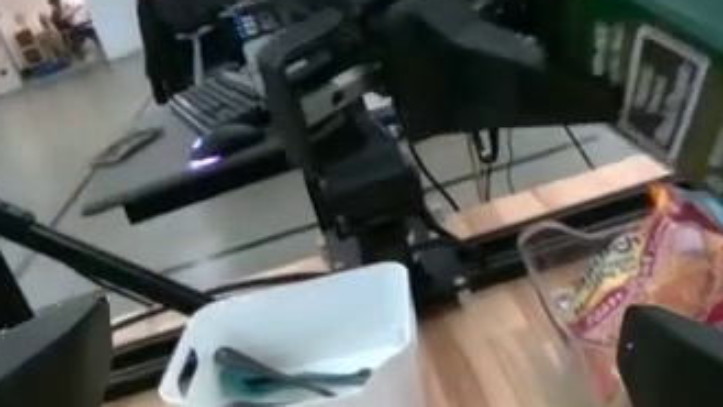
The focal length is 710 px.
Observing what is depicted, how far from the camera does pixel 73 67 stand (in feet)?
16.657

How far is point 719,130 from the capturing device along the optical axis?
20.3 cm

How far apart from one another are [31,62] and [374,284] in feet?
16.292

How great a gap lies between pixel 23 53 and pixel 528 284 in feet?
16.330

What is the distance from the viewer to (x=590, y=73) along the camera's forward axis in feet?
0.764

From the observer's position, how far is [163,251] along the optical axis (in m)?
3.085

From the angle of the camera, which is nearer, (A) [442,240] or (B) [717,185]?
(B) [717,185]

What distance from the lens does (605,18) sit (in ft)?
0.703

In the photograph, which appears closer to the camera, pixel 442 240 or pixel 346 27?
pixel 346 27

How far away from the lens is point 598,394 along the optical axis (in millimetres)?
439

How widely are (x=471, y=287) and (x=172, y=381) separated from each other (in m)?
0.292

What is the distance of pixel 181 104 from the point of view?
4.716ft

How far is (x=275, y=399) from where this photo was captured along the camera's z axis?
1.953 ft

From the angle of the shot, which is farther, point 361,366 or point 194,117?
point 194,117

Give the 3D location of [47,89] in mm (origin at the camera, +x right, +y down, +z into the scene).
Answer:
(-2280, -829, 5011)

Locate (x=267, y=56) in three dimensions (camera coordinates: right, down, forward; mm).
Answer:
(-34, -52, 250)

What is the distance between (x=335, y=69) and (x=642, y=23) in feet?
0.341

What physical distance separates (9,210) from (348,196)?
29.9 cm

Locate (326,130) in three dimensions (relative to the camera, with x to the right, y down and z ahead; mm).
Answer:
(-14, -27, 271)

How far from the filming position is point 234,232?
10.077 ft

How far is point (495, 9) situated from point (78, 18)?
5210 millimetres

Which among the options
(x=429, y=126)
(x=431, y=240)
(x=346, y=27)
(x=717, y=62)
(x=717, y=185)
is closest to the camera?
(x=717, y=62)

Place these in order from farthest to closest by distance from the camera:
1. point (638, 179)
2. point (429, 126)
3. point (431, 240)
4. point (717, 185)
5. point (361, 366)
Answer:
point (638, 179)
point (431, 240)
point (361, 366)
point (429, 126)
point (717, 185)
